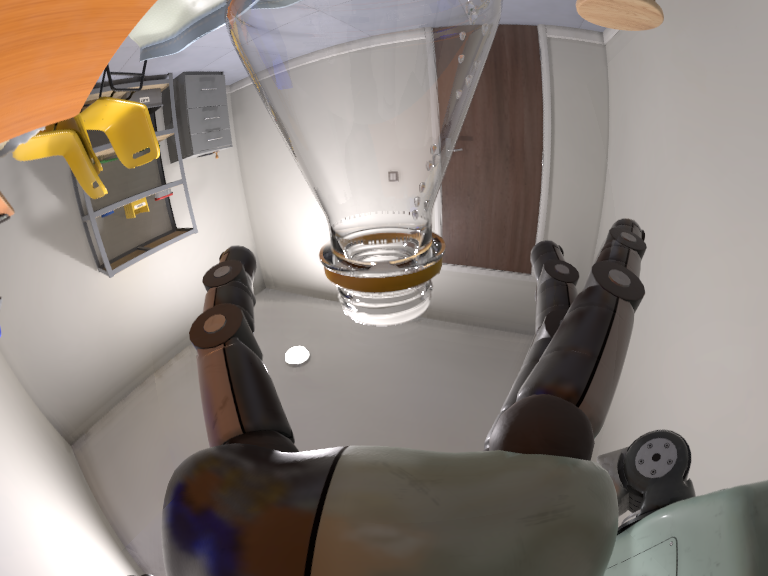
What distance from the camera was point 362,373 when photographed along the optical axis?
230.8 cm

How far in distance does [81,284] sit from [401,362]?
2.827 meters

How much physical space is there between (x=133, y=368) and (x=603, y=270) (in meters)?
3.261

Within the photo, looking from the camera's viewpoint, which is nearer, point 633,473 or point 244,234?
point 633,473

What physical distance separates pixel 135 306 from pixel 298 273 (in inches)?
72.97

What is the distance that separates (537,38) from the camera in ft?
4.569

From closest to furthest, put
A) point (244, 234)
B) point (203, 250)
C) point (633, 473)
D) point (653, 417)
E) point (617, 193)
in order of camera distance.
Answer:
1. point (633, 473)
2. point (653, 417)
3. point (617, 193)
4. point (203, 250)
5. point (244, 234)

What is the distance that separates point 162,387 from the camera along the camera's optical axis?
213.7 centimetres

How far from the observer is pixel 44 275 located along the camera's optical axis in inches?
48.31

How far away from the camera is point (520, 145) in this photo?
1.857 m

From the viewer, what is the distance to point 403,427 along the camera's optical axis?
5.984ft

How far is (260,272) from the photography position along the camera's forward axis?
11.901 feet

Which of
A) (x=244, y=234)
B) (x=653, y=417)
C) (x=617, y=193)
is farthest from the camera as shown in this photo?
(x=244, y=234)

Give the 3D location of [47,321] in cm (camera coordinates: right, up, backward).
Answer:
(-265.5, -26.4, -126.7)

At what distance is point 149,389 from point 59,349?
968mm

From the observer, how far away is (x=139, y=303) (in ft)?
7.005

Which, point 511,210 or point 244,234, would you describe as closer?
point 511,210

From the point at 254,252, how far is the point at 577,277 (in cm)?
380.2

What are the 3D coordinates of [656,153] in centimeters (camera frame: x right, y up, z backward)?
(126.0, 62.2, -87.6)

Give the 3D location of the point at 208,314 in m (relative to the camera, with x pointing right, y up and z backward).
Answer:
(-0.062, -0.009, -0.093)

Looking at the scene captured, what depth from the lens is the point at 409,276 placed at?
66mm

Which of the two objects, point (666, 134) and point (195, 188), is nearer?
point (666, 134)

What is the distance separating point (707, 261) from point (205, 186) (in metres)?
3.716
